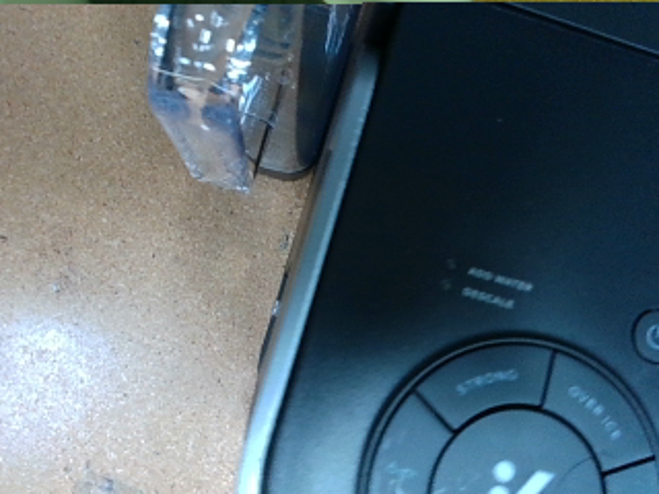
What's the front-to-back distance from the point at (x=487, y=204) to the point at (x=68, y=406), relative to the camera? Tell me briefly. Answer: Estimated 272 millimeters.
Depth-wise, which is further back, the point at (x=612, y=38) or the point at (x=223, y=93)? Tell me briefly. Answer: The point at (x=223, y=93) is more distant.
i need the depth for the point at (x=116, y=460)
Tell me briefly. Answer: Maybe 414 millimeters.
Checking: how far is the point at (x=460, y=262) from my camera right now? Tell me briefly. Answer: Somewhere near 140 millimeters.
What's the camera depth reading for the point at (x=555, y=62)? Tell me briefly. Answer: Approximately 148 millimeters.
